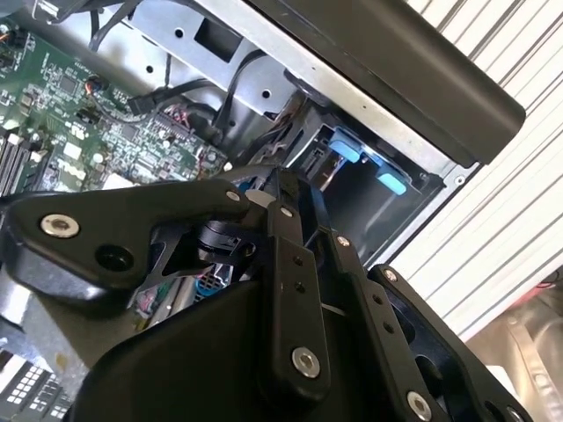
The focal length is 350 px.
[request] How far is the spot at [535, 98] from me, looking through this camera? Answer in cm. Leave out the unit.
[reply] 31.4
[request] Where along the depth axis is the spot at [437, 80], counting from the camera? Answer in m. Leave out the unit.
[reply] 0.149
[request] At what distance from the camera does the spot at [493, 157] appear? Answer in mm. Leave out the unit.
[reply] 163
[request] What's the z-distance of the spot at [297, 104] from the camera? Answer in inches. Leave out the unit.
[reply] 8.8
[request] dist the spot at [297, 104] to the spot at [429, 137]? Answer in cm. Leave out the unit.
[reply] 9.1
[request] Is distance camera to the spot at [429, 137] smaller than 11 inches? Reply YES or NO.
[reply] YES
